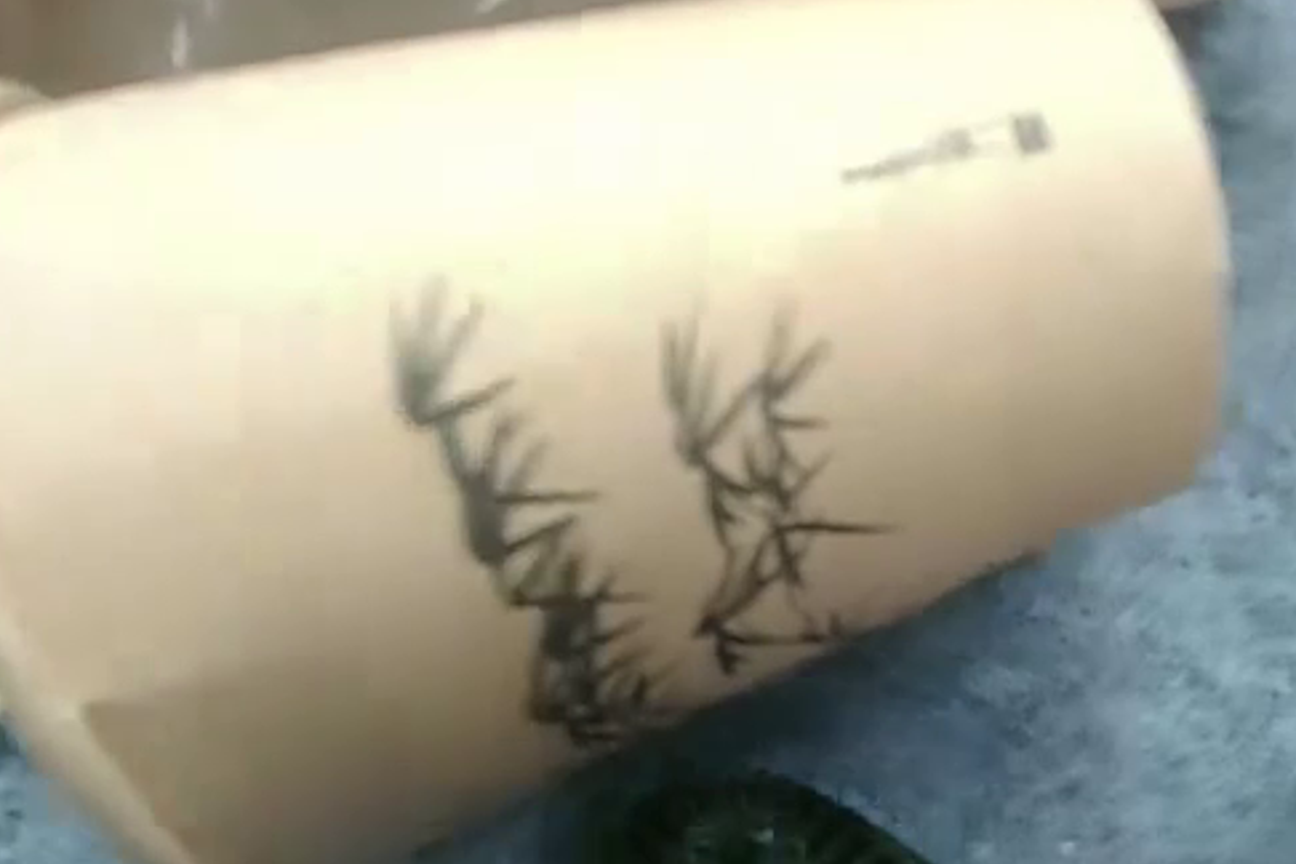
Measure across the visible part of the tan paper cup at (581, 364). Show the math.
Real size ≈ 5.4 cm
Endpoints: (539, 24), (627, 736)
Size in the image = √((627 − 539)² + (736 − 24)²) = 717 px
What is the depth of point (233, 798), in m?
0.081
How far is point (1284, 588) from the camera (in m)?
0.136
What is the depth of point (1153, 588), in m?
0.137
